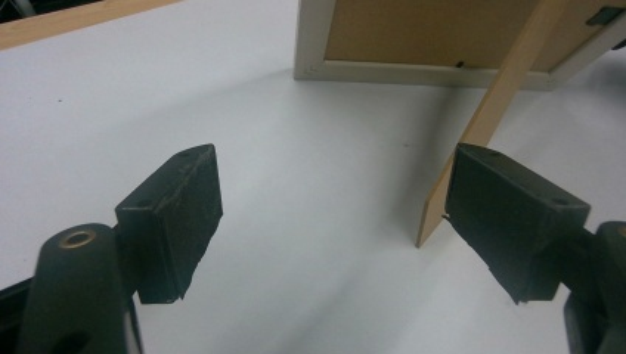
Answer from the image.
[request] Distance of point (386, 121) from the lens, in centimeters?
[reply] 25.4 cm
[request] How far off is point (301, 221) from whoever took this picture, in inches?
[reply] 7.4 in
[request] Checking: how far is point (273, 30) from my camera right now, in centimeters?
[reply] 33.1 cm
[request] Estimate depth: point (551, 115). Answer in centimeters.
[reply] 27.9 cm
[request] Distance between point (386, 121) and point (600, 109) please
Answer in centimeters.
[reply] 21.0 cm
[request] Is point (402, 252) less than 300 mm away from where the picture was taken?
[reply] Yes
